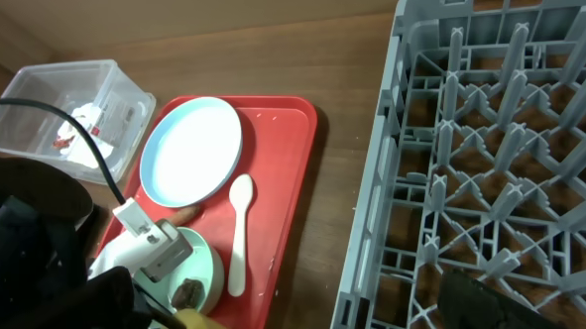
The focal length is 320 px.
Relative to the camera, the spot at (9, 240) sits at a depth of 17.4cm.
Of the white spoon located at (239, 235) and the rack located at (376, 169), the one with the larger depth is the white spoon.
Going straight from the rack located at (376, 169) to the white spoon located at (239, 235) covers 20.7cm.
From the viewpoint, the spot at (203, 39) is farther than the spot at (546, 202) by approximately 33.7cm.
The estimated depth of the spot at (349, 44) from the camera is 48.7cm.
